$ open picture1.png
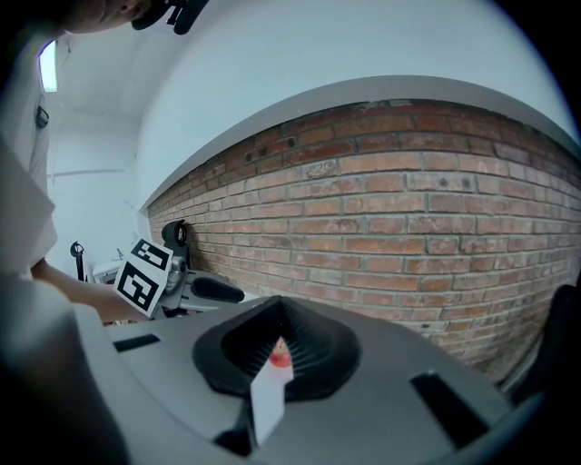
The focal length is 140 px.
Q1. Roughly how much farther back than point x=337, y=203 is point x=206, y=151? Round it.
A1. ~8 cm

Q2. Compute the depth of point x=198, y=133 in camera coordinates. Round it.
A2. ~42 cm

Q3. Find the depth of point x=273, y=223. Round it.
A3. ~50 cm

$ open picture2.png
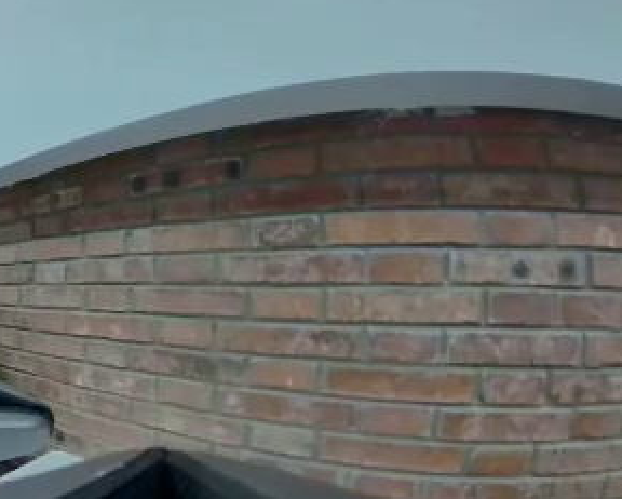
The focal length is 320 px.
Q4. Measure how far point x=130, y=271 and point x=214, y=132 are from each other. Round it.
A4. ~30 cm

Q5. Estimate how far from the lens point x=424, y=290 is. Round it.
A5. ~50 cm

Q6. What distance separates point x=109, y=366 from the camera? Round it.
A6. ~53 cm

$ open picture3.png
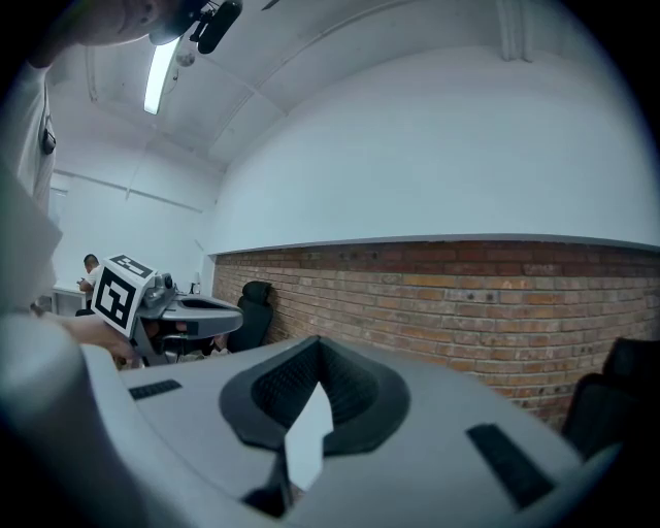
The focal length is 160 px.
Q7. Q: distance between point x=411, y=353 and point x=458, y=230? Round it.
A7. ~54 cm

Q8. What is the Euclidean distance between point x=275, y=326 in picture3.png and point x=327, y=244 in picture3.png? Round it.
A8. ~76 cm

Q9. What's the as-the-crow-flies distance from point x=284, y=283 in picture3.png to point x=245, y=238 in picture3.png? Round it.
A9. ~56 cm

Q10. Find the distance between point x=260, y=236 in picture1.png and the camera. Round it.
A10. ~54 cm

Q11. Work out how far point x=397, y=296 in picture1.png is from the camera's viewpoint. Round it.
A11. ~34 cm

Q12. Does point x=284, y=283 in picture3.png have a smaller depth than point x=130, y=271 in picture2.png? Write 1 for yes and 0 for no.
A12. 0

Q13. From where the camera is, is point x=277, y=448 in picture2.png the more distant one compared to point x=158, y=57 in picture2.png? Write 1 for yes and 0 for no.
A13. 1

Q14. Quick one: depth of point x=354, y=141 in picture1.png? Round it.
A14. ~33 cm

